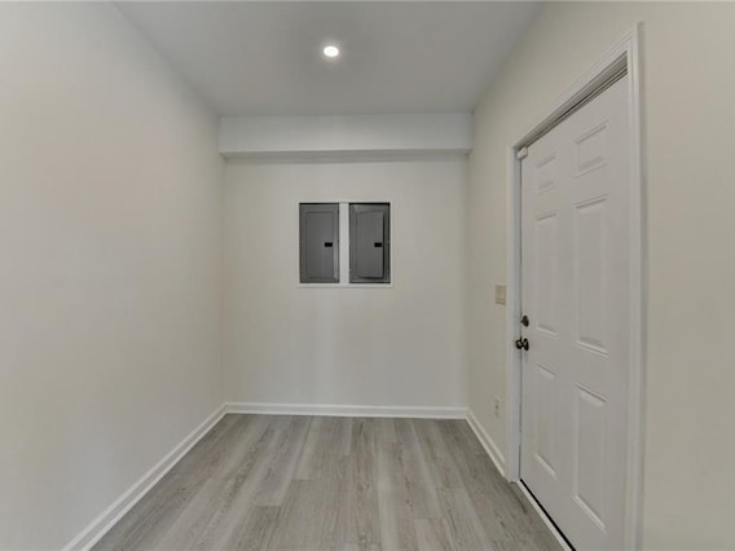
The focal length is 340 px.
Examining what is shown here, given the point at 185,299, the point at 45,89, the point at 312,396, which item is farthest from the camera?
the point at 312,396

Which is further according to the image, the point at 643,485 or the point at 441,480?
the point at 441,480

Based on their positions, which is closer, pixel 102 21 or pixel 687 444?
pixel 687 444

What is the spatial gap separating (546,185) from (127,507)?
2.84m

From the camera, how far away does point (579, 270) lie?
59.6 inches

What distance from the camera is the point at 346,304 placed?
319 cm

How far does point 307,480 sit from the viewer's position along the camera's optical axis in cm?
215

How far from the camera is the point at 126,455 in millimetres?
1898

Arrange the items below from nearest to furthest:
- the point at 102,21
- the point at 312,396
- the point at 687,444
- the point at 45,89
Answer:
the point at 687,444 → the point at 45,89 → the point at 102,21 → the point at 312,396

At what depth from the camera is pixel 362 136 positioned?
298 centimetres

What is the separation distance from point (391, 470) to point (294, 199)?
7.75ft

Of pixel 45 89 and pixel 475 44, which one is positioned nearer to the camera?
pixel 45 89

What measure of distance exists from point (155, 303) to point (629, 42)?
8.60 feet

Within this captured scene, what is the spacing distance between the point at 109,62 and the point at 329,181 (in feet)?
5.67

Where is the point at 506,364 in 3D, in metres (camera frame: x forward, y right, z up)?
(2.17, 0.89, -0.56)

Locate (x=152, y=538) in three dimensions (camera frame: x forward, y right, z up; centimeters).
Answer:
(169, -105, -128)

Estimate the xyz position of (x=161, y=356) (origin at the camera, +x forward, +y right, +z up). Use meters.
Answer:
(2.22, -1.32, -0.52)

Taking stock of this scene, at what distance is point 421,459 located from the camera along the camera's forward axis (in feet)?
7.84

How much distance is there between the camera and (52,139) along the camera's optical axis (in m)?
1.46

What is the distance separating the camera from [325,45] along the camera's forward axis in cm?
207

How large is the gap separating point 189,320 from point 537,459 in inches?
97.9

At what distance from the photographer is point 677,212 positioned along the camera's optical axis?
0.99 m

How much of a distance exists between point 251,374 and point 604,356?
283cm
